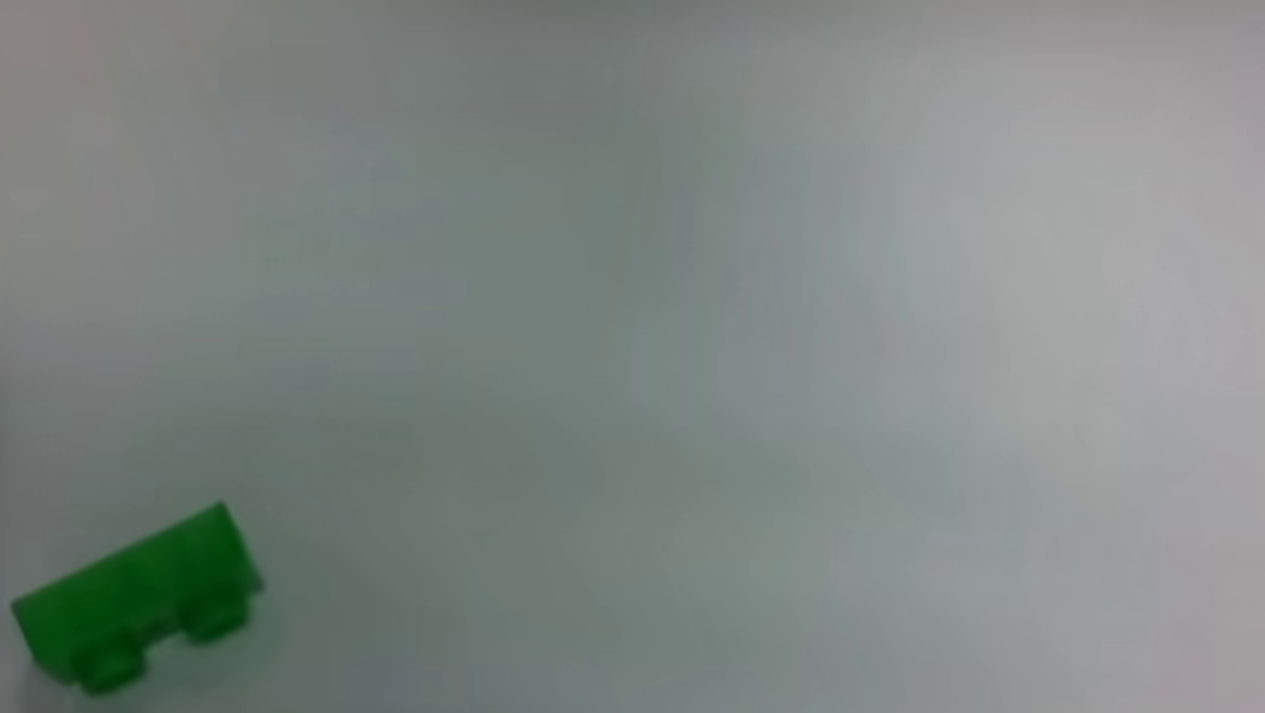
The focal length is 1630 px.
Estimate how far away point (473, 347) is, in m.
0.238
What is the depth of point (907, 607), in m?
0.221
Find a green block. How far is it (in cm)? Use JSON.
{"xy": [186, 580], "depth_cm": 21.5}
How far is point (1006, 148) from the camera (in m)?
0.241
